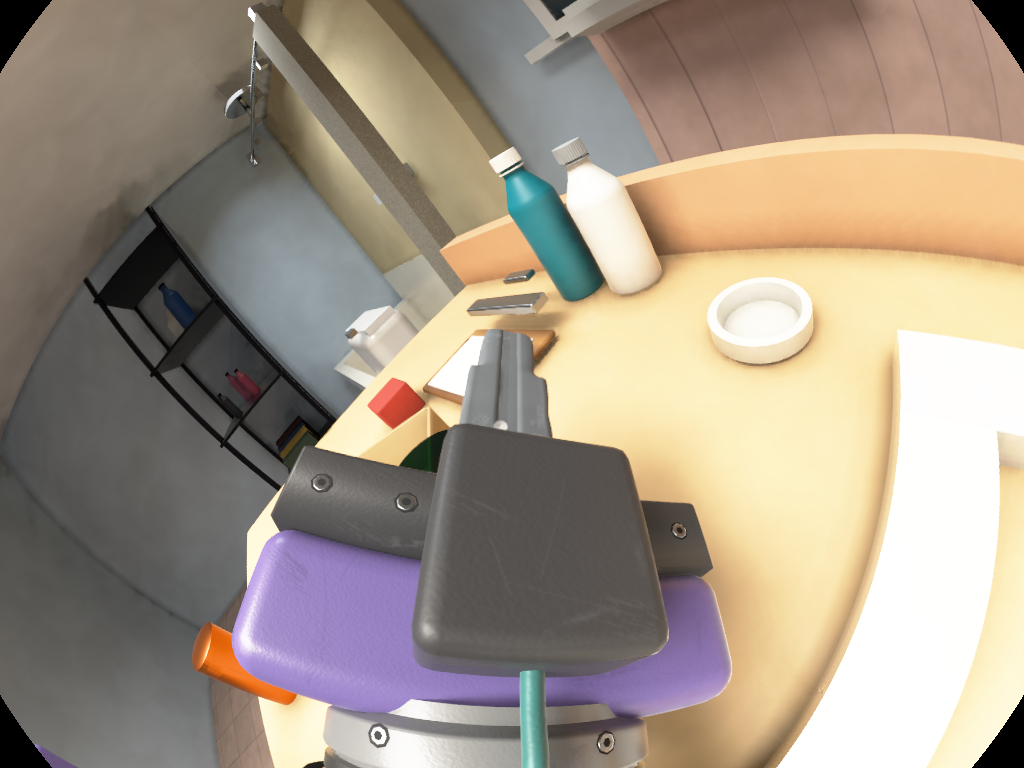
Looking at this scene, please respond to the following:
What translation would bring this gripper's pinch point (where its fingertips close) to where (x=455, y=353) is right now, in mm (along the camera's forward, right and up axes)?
(293, -67, 27)

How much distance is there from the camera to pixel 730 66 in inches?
18.36

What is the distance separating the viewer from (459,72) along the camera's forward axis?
39.56 inches

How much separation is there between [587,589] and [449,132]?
1514mm

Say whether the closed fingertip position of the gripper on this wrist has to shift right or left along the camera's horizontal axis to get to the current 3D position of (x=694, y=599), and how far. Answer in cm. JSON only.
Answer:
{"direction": "right", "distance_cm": 4.1}

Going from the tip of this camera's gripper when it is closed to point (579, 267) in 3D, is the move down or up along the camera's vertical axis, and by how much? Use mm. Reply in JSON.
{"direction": "up", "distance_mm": 113}

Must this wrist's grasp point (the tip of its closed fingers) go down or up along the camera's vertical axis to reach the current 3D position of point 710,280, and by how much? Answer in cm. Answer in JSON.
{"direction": "up", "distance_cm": 8.3}

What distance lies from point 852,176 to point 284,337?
116.10 inches

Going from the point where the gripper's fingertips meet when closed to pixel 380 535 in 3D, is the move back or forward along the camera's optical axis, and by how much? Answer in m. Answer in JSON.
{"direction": "back", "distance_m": 0.099}

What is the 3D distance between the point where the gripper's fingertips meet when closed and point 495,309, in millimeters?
250

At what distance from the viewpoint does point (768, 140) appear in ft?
1.804

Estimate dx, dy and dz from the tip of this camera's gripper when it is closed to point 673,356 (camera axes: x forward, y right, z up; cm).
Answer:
(9.4, 12.5, 0.9)

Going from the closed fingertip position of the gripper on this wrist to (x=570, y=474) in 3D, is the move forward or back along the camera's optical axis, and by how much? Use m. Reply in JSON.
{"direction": "back", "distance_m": 0.106}

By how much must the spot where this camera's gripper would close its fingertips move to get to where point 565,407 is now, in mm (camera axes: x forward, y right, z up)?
(124, 46, -30)

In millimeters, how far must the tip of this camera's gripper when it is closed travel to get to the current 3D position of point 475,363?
236

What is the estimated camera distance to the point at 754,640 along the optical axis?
10.0cm

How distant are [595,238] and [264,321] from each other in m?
2.725

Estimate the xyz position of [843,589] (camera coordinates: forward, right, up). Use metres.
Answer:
(0.088, 0.141, -0.087)

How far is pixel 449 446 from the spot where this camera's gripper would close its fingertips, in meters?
0.108

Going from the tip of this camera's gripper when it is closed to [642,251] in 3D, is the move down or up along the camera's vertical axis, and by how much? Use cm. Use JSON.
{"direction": "up", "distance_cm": 11.5}
